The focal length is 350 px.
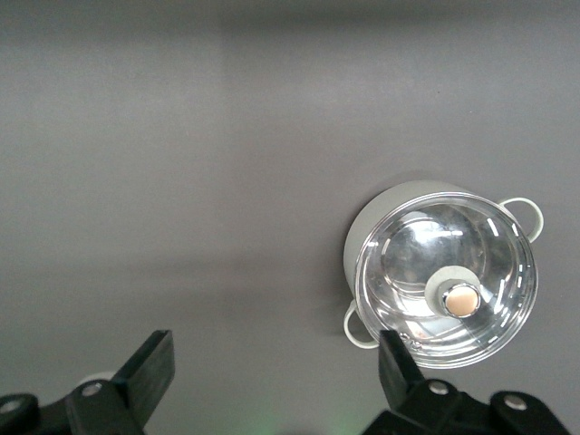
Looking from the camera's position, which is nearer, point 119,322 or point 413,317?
point 413,317

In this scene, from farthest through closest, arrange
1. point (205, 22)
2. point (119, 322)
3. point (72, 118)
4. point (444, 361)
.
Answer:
1. point (119, 322)
2. point (72, 118)
3. point (205, 22)
4. point (444, 361)

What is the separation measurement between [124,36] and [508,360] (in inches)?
33.80

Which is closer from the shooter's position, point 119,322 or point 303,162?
point 303,162

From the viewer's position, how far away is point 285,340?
64.0cm

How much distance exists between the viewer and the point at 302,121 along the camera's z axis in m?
0.564

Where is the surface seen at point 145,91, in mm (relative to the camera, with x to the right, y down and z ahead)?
(-238, -207, 564)

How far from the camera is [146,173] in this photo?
1.936ft

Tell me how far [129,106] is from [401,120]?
0.441 metres

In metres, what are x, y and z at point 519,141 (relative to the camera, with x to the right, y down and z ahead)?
(0.364, -0.124, 0.557)

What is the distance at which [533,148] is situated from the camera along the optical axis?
558 mm

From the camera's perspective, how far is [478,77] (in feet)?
1.775

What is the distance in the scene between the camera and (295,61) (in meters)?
0.547

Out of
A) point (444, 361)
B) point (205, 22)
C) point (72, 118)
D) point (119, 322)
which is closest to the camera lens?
point (444, 361)

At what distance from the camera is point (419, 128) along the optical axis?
559 millimetres

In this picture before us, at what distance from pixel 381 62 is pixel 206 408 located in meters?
0.696

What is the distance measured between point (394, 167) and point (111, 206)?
0.486 m

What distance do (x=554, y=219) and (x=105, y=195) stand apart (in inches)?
29.88

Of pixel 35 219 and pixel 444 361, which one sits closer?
pixel 444 361

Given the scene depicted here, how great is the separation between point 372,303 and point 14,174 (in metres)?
0.634

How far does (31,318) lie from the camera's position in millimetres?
651

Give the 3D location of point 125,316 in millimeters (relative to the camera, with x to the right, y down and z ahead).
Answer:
(-308, 181, 642)

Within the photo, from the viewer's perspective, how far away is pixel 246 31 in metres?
0.541
